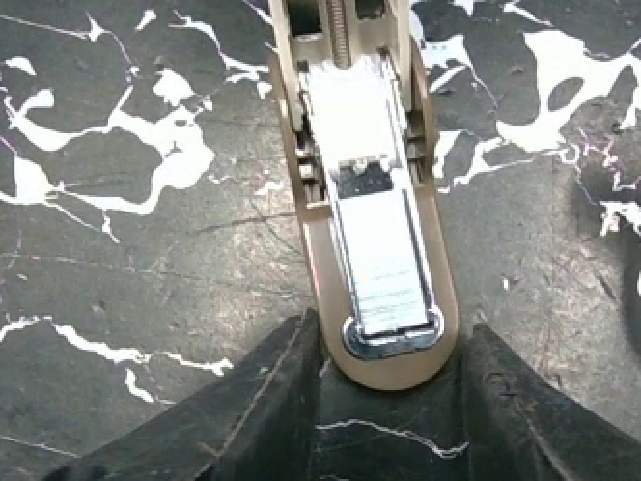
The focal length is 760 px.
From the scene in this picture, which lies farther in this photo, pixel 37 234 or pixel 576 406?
pixel 37 234

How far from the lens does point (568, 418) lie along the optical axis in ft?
0.30

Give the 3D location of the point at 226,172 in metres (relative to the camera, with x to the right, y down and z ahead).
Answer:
(-0.019, -0.014, 0.157)

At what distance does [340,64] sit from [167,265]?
0.05 meters

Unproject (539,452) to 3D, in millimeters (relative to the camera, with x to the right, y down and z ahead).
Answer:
(24, 23, 81)

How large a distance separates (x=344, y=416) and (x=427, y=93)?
2.56 inches

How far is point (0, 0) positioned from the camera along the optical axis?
16.2 cm

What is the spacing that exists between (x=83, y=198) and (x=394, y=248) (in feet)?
0.21

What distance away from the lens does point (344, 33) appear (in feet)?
0.43

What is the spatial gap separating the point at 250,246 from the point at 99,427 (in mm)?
46

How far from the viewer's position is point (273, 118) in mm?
158

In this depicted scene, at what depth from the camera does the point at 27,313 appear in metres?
0.15

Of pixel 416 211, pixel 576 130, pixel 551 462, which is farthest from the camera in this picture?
pixel 576 130

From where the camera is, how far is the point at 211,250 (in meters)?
0.15

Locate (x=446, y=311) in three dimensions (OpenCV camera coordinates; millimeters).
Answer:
(25, 14, 146)

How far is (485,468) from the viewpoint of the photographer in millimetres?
103

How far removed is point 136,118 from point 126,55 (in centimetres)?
1.4

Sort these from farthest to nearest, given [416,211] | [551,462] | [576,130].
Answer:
[576,130] > [416,211] > [551,462]

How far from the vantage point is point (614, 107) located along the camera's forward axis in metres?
0.16

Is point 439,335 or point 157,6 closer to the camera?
point 439,335

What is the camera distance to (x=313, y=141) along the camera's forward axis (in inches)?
5.43

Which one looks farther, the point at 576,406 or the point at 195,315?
the point at 195,315
